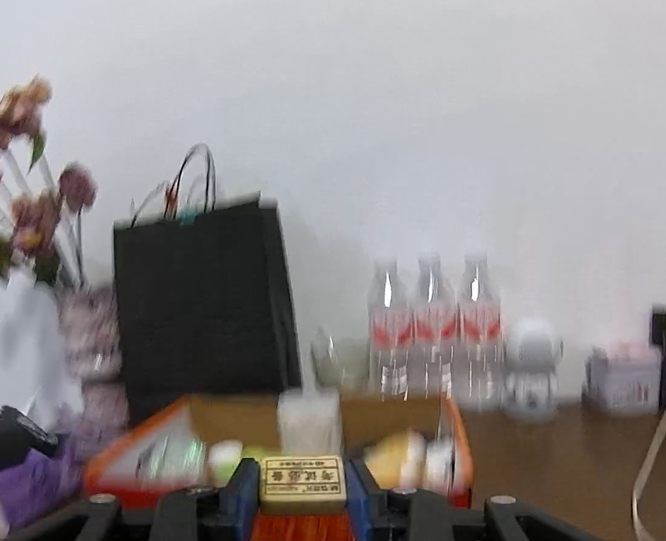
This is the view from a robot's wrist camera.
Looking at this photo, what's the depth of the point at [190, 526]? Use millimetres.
It's 70 millimetres away.

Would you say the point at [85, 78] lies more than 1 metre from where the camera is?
No.

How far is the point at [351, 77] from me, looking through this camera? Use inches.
Depth: 25.9 inches.

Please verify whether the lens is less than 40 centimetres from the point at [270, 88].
No.

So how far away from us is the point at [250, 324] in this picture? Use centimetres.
Roughly 58.3 centimetres.

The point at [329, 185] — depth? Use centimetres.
Looks like 67.1 centimetres.

